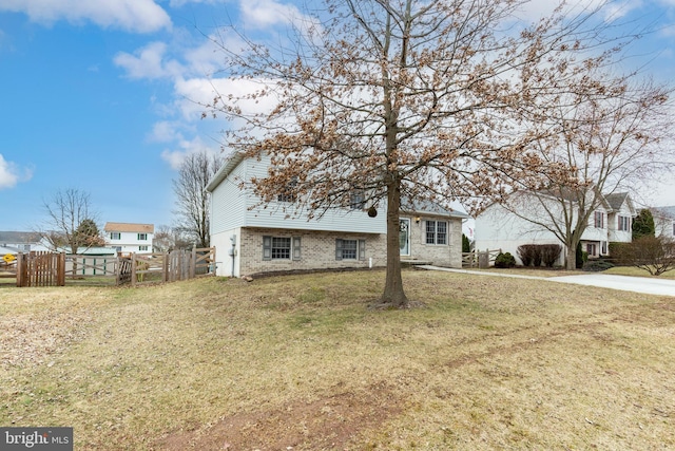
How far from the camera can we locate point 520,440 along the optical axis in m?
2.97

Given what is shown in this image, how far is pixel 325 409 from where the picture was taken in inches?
138

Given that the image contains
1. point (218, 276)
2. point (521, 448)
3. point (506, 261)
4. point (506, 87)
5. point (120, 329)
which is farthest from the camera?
point (506, 261)

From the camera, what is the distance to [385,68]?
6.15 metres

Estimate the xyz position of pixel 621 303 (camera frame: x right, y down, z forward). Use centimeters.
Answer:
(729, 200, 877)

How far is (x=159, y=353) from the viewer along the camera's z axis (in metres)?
5.53

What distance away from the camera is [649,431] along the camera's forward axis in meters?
3.16

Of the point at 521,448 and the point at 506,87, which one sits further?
the point at 506,87

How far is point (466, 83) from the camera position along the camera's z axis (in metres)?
6.04

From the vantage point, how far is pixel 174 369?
15.8ft

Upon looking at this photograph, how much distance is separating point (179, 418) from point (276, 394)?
1004mm

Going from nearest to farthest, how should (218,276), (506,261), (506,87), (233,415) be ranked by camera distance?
(233,415), (506,87), (218,276), (506,261)

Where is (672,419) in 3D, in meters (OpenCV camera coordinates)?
(3.29, 1.91, 3.37)

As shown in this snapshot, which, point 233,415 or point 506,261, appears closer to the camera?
point 233,415

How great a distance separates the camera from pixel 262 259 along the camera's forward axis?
15.4 m

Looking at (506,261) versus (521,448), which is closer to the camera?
(521,448)

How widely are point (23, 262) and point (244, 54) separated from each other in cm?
1489

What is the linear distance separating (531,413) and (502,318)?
3.92 meters

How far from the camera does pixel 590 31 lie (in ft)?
19.4

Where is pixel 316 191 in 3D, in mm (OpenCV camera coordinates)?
(-452, -742, 7516)

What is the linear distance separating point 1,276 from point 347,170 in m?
17.1

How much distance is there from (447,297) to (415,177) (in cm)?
354

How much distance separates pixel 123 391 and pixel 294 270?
1167cm
